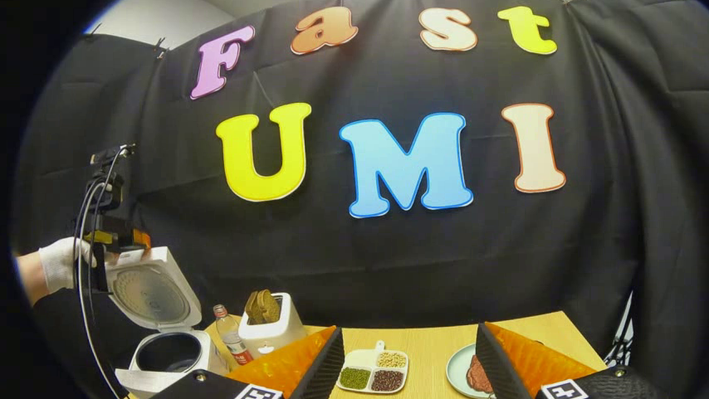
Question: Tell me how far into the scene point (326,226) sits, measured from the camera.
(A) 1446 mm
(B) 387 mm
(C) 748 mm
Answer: (C)

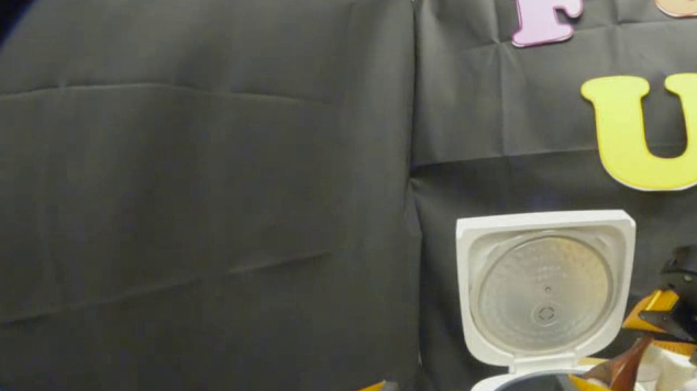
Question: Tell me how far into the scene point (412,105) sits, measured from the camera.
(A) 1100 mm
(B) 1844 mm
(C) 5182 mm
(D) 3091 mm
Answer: (A)

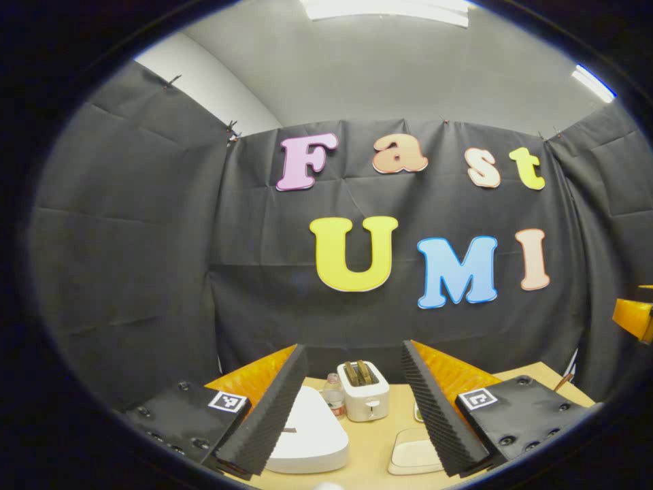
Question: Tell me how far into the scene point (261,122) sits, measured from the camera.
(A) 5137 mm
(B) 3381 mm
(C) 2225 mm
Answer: (C)

